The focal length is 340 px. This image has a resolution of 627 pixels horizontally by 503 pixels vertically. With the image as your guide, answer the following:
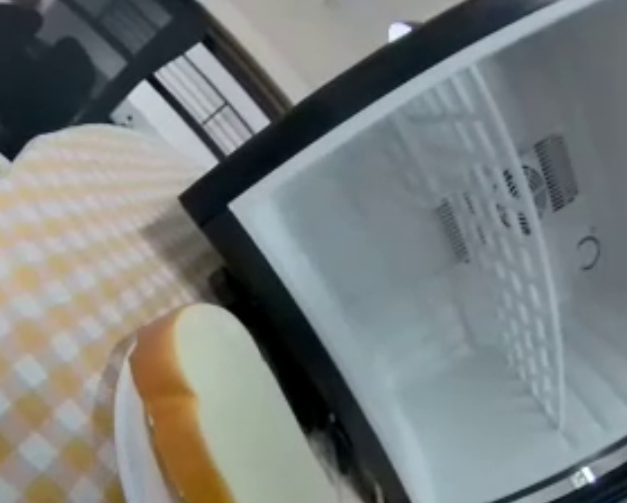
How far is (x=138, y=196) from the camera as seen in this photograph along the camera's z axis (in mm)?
245

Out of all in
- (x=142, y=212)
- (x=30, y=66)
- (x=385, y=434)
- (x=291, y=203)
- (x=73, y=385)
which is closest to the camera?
(x=73, y=385)

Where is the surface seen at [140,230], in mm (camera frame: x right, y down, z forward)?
(-111, -19, 211)

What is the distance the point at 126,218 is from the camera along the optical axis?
20.4 cm

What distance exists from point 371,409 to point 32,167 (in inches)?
10.94

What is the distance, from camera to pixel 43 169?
0.152 metres

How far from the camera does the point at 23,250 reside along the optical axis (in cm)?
10.4

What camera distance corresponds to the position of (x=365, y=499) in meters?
0.313

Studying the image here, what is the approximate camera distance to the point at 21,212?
11.6cm

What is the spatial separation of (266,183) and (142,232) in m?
0.090

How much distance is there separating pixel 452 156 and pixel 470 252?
0.115 meters

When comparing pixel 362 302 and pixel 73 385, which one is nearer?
pixel 73 385

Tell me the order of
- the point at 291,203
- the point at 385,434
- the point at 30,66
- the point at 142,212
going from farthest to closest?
the point at 30,66
the point at 291,203
the point at 385,434
the point at 142,212

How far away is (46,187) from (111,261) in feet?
0.177

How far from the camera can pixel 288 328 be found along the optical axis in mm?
223

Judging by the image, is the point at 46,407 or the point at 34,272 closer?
the point at 46,407

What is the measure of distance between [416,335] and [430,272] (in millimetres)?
87

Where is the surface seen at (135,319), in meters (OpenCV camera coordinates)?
(-0.083, 0.030, 0.146)

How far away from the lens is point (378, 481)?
27.8cm

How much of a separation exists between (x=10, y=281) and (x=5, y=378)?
41mm

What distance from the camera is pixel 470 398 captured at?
431mm

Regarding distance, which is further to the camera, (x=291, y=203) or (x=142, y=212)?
(x=291, y=203)

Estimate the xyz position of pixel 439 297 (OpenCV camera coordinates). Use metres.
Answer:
(0.162, 0.053, 0.465)
